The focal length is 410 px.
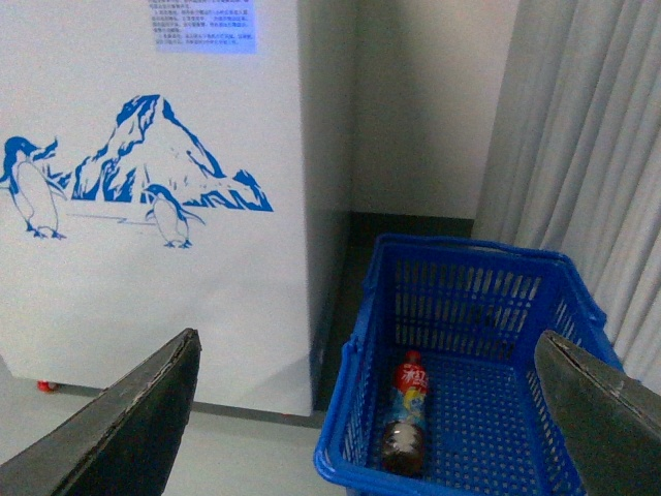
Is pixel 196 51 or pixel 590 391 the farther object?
pixel 196 51

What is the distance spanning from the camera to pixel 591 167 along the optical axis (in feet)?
1.792

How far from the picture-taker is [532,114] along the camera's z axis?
791mm

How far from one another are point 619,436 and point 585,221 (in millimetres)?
612

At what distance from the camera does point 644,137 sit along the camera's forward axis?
44.3 centimetres

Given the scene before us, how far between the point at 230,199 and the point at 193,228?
64mm

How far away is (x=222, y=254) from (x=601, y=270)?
0.520 m

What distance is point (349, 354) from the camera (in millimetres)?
510

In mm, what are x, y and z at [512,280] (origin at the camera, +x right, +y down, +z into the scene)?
(301, 45, 678)

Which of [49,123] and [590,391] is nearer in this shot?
[590,391]

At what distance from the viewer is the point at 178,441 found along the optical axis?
0.090m

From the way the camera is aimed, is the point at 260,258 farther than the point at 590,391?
Yes

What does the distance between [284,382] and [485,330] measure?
38.4 cm

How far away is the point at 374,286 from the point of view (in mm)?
636

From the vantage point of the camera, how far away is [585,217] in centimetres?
59.0

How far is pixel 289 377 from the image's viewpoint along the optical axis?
0.632m

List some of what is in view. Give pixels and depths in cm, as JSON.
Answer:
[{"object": "blue basket", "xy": [465, 311], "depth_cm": 75.6}]

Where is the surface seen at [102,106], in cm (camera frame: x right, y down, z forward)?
(-24.0, -15.4, 43.0)
